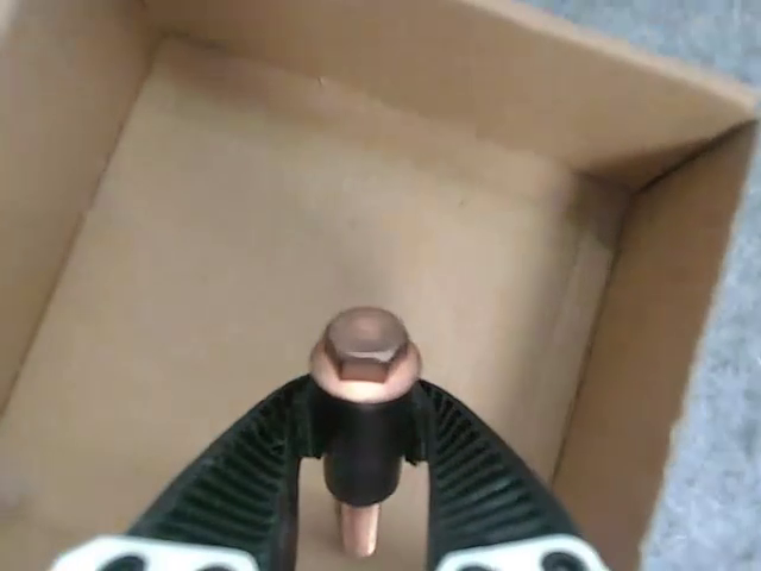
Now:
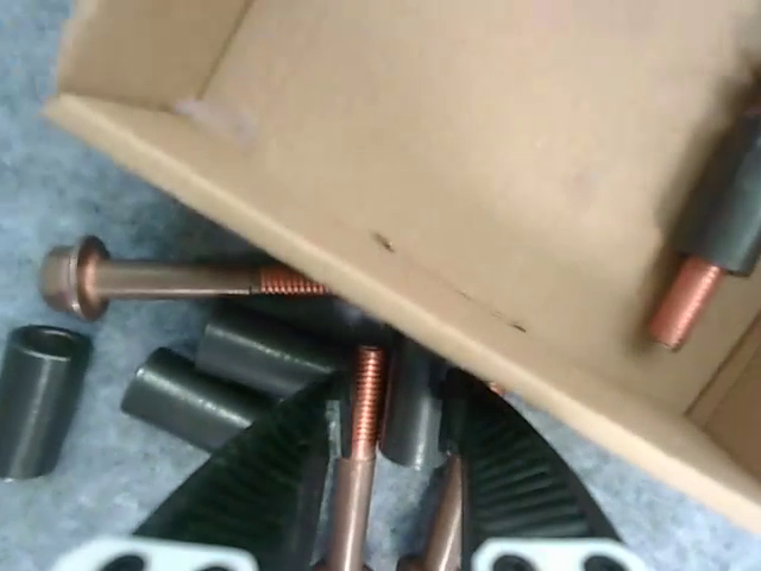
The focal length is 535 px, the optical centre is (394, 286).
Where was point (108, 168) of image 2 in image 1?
out of view
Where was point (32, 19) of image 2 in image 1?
out of view
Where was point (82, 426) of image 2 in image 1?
out of view
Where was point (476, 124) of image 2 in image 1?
hidden
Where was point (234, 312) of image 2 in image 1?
out of view
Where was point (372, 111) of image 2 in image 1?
[139, 448]
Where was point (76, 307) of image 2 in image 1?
out of view
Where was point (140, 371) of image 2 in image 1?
out of view
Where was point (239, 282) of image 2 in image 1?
out of view
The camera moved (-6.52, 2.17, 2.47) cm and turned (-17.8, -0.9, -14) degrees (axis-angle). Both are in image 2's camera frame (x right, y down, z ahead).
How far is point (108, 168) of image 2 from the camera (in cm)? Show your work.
Same point in image 1: out of view, so can't triangulate
Depth by eye ≈ 13.0 cm
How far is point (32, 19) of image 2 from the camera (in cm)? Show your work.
Same point in image 1: out of view, so can't triangulate
Depth by eye ≈ 12.3 cm
